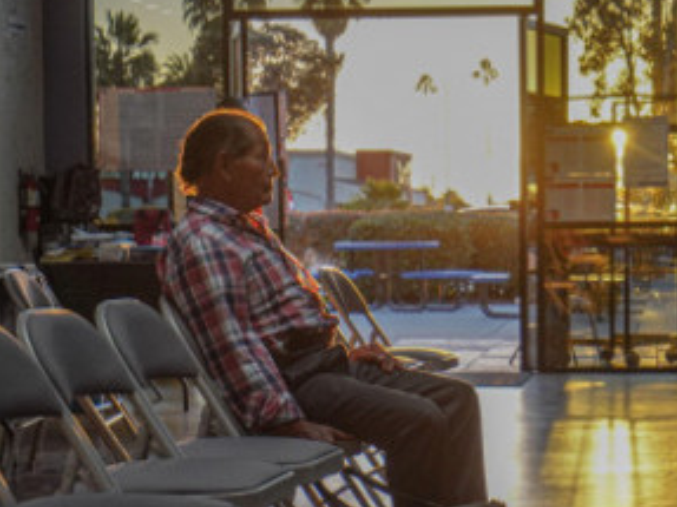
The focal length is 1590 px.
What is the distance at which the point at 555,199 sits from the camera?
429 inches

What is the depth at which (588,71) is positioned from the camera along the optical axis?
10987 millimetres

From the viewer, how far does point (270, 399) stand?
416cm

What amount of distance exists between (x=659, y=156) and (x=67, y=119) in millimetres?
4131

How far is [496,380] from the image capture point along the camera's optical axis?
1014 centimetres

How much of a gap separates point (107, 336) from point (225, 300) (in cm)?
41

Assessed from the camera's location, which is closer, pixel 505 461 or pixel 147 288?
pixel 505 461

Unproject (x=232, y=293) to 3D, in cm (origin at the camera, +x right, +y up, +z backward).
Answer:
(-28, -11, -428)

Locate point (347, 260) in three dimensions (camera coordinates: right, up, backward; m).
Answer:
(0.10, -0.08, -17.20)

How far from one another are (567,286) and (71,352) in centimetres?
740

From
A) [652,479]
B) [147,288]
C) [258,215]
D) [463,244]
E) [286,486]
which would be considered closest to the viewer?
[286,486]

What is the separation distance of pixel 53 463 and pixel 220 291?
9.93 feet

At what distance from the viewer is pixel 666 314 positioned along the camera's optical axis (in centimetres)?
1087

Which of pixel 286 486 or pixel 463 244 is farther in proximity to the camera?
pixel 463 244

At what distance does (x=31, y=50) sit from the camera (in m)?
11.3

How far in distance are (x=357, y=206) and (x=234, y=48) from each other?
6.08m

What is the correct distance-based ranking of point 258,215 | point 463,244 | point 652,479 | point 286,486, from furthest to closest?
point 463,244 → point 652,479 → point 258,215 → point 286,486

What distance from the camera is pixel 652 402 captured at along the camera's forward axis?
9023 mm

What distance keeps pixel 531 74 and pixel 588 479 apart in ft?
16.6

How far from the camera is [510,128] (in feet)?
37.8

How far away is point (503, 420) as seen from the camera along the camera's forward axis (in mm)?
8168

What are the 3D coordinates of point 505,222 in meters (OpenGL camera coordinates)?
(1.85, 0.34, -17.61)

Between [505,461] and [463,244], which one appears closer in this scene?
[505,461]
